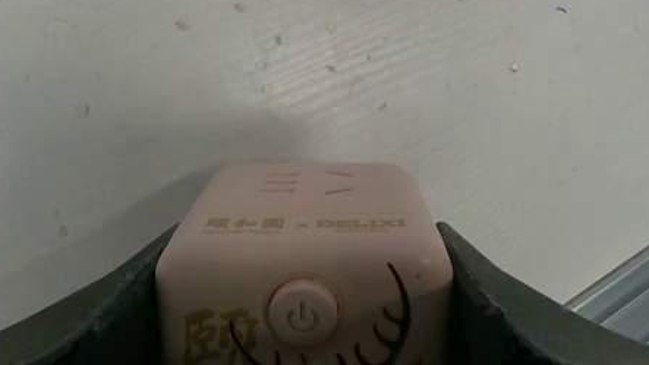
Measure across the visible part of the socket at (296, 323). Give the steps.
Actual size ~ 5.2 cm
Edges: (161, 323), (446, 323)
Size in the image = 446 - 161 = 285 px
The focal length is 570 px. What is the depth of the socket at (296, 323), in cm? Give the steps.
Depth = focal length * actual size / size in the image = 570 * 5.2 / 285 = 10.4 cm
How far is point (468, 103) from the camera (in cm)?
21.4
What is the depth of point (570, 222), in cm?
24.9
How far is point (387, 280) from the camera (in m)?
0.103
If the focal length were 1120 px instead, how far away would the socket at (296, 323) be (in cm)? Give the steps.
Depth = focal length * actual size / size in the image = 1120 * 5.2 / 285 = 20.4 cm
